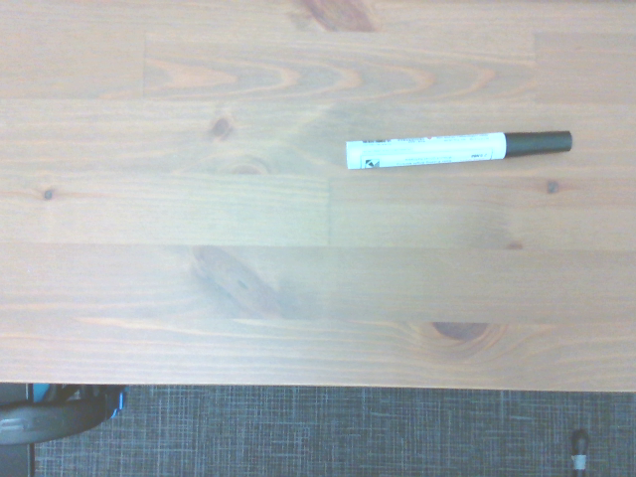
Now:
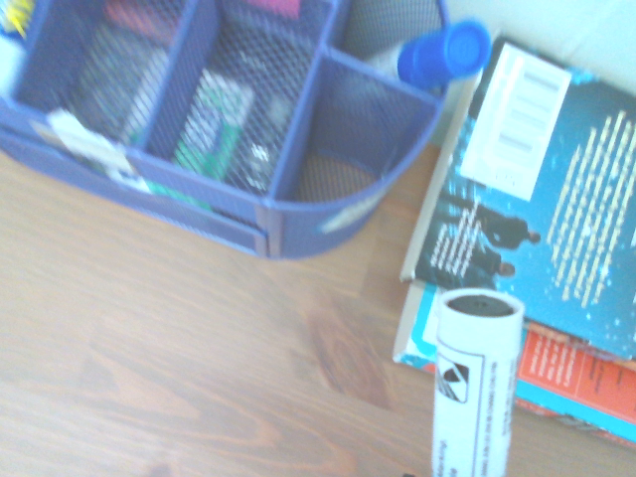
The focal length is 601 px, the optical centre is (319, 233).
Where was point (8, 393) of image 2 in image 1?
[97, 104]
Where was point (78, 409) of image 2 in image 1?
[150, 101]
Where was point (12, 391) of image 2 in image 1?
[99, 102]
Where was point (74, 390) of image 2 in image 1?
[142, 88]
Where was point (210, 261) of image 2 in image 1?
out of view
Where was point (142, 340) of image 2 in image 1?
[176, 39]
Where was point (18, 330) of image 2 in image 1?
[87, 59]
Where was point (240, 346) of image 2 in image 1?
[249, 21]
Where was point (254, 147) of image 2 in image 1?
out of view
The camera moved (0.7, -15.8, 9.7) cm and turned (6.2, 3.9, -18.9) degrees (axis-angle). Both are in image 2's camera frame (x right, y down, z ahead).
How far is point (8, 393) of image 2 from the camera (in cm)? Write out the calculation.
Match in image 1: (97, 104)
Lens distortion: small
With the camera's turn undone = (97, 104) rotated by (-6.2, -3.9, 18.9) degrees = (100, 96)
Shift in y = 96 - 393 = -297 px
Pixels from centre = 96 - 233 = -137 px
Depth = (focal length × move down - pixels from centre × move ahead) / shift = (601 × (-15.8) - (-137) × 9.7) / (-297) = (-9495.8 - (-1328.9)) / (-297) = -8166.9 / (-297) = 27.5 cm
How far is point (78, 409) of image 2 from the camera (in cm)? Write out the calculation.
Match in image 1: (150, 101)
Lens distortion: small
With the camera's turn undone = (150, 101) rotated by (-6.2, -3.9, 18.9) degrees = (152, 111)
Shift in y = 111 - 409 = -298 px
Pixels from centre = 111 - 233 = -122 px
Depth = (focal length × move down - pixels from centre × move ahead) / shift = (601 × (-15.8) - (-122) × 9.7) / (-298) = (-9495.8 - (-1183.4)) / (-298) = -8312.4 / (-298) = 27.9 cm
